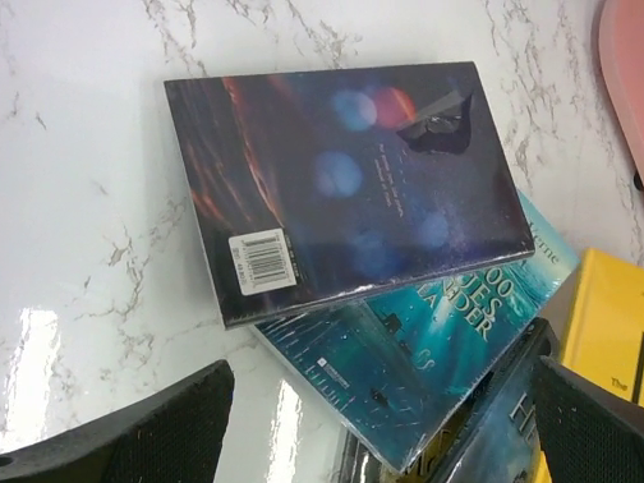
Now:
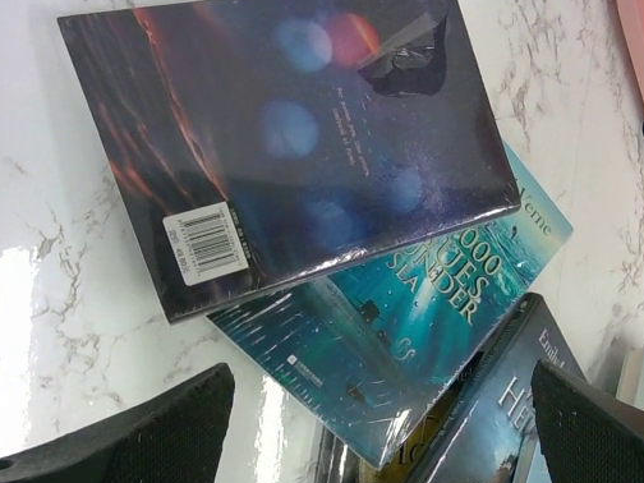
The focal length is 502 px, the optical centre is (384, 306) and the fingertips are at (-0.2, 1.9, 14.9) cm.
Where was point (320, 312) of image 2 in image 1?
[347, 321]
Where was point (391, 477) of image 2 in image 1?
out of view
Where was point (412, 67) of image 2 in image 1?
[442, 131]
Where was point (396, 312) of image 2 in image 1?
[417, 325]
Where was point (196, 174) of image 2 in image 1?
[260, 204]
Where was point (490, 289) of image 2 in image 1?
[503, 309]
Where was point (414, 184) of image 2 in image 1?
[441, 226]
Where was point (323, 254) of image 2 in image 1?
[360, 279]
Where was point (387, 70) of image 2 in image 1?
[421, 133]
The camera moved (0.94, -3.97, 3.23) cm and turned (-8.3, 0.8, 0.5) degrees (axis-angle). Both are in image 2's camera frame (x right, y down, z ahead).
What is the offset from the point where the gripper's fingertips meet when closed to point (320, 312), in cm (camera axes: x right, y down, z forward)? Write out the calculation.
Same point in image 1: (347, 321)
Lens distortion: small
Corrected for the turn = (347, 321) rotated by (8.3, -0.8, -0.5) degrees = (339, 248)
Shift in y = 248 - 312 = -64 px
Pixels from centre = 248 - 306 = -58 px
Depth = (focal length * move down - pixels from centre * move ahead) / shift = (502 * (-3.97) - (-58) * 3.23) / (-64) = (-1992.94 - (-187.34)) / (-64) = -1805.6 / (-64) = 28.2 cm
Right of the camera = (x - centre x) * depth / focal length = (320 - 384) * 28.2 / 502 = -3.6 cm
Down from the camera = (y - centre y) * depth / focal length = (312 - 306) * 28.2 / 502 = 0.3 cm
From the fingertips = (right, down, depth) - fingertips = (-3.6, 0.3, 28.2) - (-0.2, 1.9, 14.9) = (-3.4, -1.6, 13.3) cm
If I closed now, would that point be between the fingertips? no
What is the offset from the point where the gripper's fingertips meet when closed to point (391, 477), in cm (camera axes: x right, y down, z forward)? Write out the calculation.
Same point in image 1: out of view, so can't triangulate
Depth by eye ~ 34.4 cm
Right of the camera = (x - centre x) * depth / focal length = (391 - 384) * 34.4 / 502 = 0.5 cm
Down from the camera = (y - centre y) * depth / focal length = (477 - 306) * 34.4 / 502 = 11.7 cm
From the fingertips = (right, down, depth) - fingertips = (0.5, 11.7, 34.4) - (-0.2, 1.9, 14.9) = (0.7, 9.8, 19.5) cm
If I closed now, would that point be between the fingertips? no
